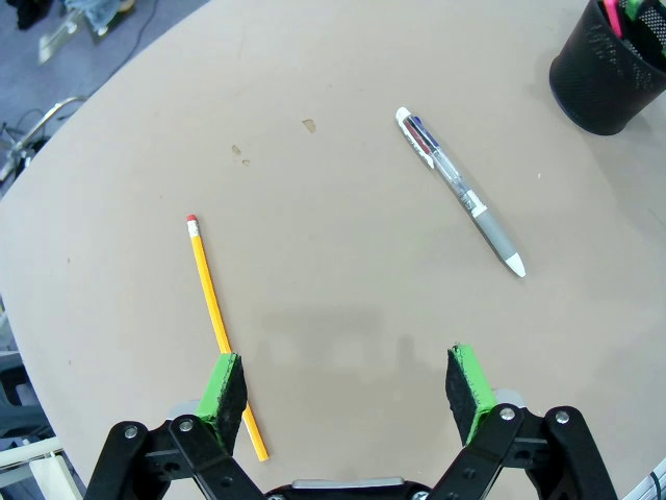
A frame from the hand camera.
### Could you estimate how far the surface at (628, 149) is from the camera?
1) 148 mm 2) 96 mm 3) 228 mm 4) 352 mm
3

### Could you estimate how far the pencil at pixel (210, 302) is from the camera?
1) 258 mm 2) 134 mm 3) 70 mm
1

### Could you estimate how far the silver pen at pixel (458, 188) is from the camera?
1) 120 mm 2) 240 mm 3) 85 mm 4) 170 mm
2

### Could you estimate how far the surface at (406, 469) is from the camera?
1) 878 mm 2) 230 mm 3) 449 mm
2

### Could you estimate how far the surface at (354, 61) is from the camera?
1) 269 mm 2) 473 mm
1

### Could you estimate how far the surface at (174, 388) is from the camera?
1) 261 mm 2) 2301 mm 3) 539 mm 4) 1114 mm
1

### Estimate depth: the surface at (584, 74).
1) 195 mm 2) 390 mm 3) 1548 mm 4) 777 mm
1

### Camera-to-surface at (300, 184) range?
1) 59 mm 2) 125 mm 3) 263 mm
3

